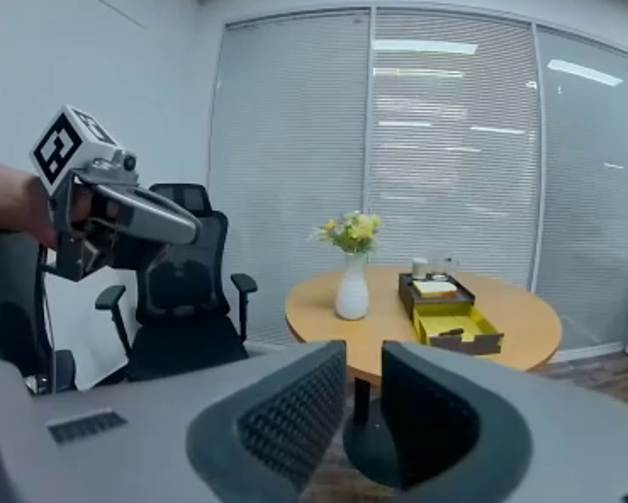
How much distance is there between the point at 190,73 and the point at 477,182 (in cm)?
216.1

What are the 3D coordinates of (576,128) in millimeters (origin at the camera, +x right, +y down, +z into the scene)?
(1641, -760, 989)

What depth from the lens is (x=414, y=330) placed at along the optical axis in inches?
26.88

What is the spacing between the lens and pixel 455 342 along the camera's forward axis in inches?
20.95

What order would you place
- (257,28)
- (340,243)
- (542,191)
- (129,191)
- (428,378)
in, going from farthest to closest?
(257,28) > (542,191) > (340,243) > (129,191) > (428,378)

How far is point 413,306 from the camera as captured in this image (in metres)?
0.73

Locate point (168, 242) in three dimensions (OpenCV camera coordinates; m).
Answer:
(-0.136, -0.006, 0.234)

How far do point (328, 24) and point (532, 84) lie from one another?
1.40 metres

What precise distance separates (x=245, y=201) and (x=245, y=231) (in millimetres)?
203

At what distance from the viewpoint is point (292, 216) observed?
5.338 feet

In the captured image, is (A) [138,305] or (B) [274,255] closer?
(A) [138,305]

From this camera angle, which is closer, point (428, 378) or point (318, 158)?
point (428, 378)

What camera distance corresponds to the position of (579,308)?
1.20m

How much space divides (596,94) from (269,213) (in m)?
2.42

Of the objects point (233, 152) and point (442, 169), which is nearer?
point (442, 169)

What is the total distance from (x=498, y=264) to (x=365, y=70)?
1478 mm

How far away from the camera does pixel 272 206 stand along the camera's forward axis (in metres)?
1.65

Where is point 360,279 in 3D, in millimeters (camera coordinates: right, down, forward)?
(137, 85, 762)

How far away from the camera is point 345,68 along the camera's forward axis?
4.461ft

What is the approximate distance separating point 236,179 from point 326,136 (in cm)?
66.7

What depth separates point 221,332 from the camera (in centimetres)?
130.0

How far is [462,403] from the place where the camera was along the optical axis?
0.06 m

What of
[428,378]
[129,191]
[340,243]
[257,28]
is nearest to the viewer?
[428,378]
